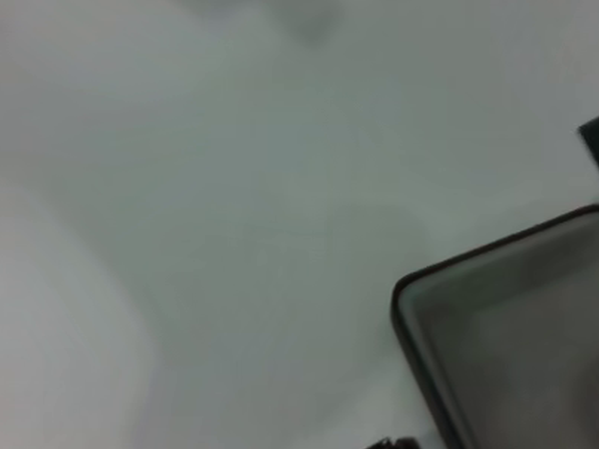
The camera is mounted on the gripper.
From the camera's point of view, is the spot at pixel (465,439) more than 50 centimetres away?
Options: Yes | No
No
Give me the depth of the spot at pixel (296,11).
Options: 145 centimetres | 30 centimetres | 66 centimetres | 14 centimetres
30 centimetres
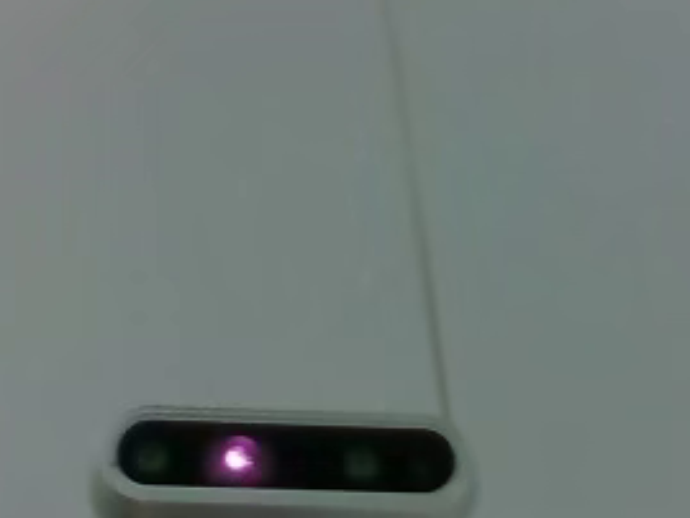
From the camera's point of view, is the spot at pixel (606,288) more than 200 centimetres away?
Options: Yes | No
No
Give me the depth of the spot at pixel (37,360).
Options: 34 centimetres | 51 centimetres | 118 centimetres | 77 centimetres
77 centimetres
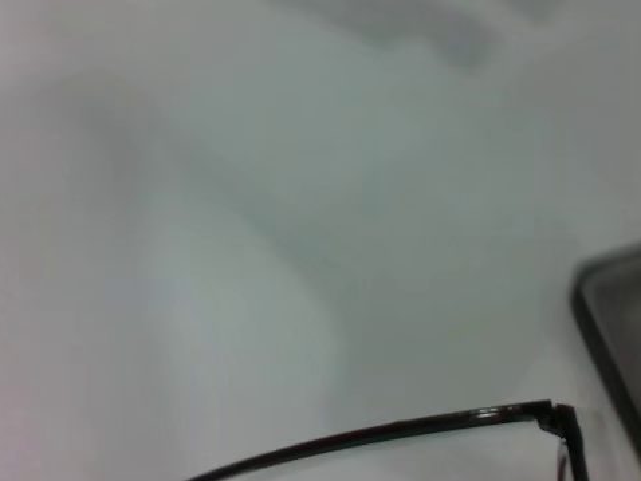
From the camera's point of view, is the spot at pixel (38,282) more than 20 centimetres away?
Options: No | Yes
Yes
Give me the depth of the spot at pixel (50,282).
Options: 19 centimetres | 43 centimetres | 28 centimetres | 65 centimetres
28 centimetres
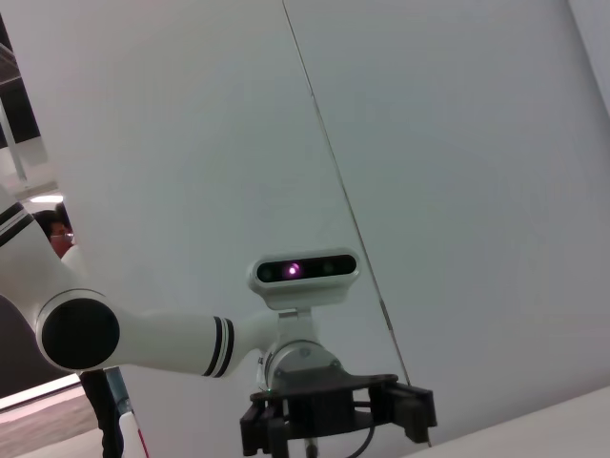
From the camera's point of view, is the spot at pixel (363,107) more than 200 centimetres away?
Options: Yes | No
No
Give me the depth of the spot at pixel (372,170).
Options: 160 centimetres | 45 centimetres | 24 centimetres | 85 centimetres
85 centimetres
